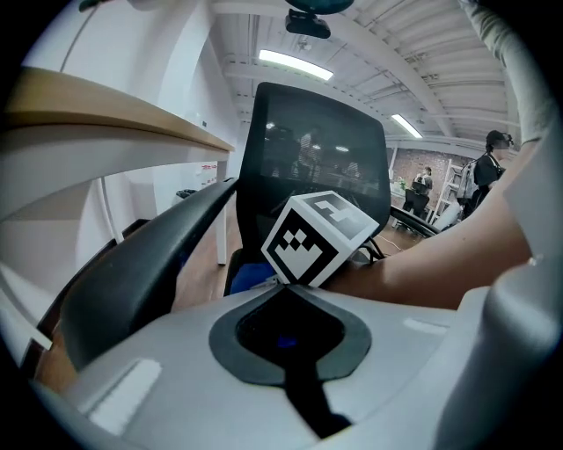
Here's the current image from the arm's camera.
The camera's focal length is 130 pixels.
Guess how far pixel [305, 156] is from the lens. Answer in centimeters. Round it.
Maybe 34 centimeters.
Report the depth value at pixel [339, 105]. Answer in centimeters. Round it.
About 36 centimeters.
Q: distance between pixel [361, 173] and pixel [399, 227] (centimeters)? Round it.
Roughly 358 centimeters.
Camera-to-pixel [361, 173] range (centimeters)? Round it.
Somewhere near 37 centimeters.
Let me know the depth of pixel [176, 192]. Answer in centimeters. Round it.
Depth: 127 centimeters.
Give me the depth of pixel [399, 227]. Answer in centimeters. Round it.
Around 268 centimeters.
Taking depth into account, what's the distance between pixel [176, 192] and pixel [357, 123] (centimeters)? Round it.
Looks like 173 centimeters.
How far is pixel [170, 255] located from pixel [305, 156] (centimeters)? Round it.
Roughly 36 centimeters.
